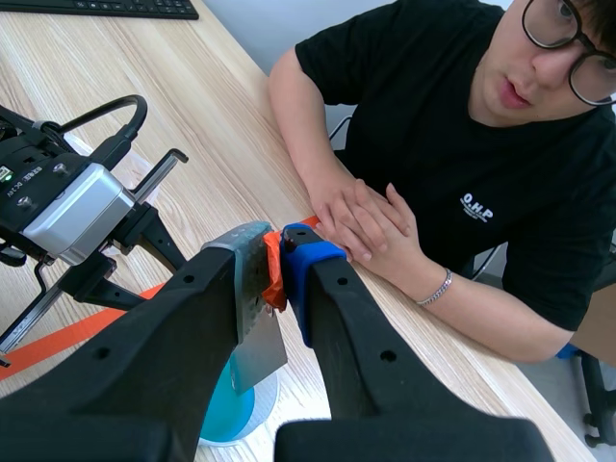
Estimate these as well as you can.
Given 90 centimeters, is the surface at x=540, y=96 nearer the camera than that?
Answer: Yes
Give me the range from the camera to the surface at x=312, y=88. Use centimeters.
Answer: 63.9 centimeters
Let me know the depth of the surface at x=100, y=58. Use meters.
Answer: 0.575 meters
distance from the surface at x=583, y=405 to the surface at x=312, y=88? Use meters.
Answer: 1.866 meters
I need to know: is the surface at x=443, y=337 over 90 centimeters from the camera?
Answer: No
